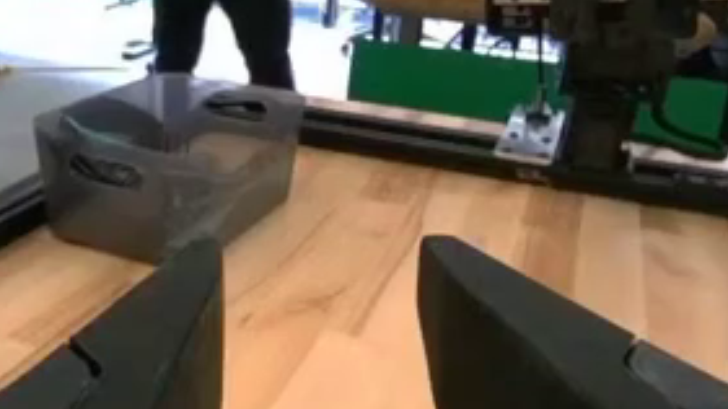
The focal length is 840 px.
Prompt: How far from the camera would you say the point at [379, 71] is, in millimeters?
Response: 1972 mm

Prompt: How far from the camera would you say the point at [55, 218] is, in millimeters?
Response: 553 mm

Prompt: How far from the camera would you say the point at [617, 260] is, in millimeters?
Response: 627 mm

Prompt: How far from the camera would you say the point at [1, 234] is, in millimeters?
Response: 538 mm

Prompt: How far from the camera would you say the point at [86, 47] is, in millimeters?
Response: 4376 mm

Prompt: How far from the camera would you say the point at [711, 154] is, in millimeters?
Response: 802 mm

